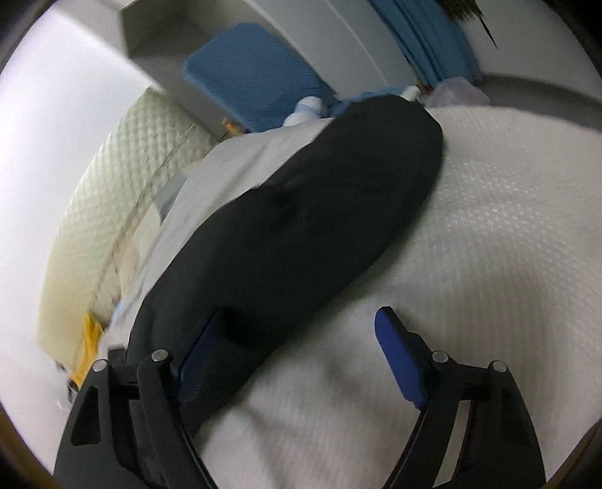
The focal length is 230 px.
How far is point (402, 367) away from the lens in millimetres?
72

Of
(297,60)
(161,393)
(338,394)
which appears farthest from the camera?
(297,60)

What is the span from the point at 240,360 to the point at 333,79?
1013 millimetres

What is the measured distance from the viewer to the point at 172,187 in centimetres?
74.9

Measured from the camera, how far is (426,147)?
0.16 metres

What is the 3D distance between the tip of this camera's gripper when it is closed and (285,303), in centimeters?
2.2

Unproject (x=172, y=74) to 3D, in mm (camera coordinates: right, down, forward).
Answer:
(-620, -851, 765)

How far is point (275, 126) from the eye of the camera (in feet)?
2.28

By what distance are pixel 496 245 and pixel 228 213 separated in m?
0.19

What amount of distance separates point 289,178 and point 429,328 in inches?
5.72

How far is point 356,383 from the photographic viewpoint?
0.382 feet

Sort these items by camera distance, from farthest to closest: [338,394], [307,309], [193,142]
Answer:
[193,142], [307,309], [338,394]

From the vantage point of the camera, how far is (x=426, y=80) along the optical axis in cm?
102.1

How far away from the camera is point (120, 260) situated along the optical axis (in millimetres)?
844

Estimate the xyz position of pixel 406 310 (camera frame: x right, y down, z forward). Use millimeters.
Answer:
(63, 37, 121)

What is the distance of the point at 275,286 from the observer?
149 mm

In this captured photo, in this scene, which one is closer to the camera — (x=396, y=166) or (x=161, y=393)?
(x=161, y=393)

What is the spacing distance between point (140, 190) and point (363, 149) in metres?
1.07

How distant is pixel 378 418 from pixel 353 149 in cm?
18.8

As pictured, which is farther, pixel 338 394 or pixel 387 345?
pixel 338 394

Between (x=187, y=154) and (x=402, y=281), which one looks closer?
(x=402, y=281)

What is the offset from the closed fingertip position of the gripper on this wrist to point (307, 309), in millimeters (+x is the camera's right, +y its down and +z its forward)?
(5, 4, 21)

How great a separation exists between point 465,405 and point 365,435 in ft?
0.19

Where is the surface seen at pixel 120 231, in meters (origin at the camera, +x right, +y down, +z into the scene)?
(-0.859, -0.076, 0.871)

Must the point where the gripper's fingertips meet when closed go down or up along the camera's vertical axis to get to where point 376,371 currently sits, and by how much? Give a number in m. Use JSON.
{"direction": "down", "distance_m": 0.034}

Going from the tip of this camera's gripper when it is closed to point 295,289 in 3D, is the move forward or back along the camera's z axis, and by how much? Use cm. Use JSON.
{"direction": "forward", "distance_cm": 2.0}

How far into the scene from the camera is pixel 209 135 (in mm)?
979
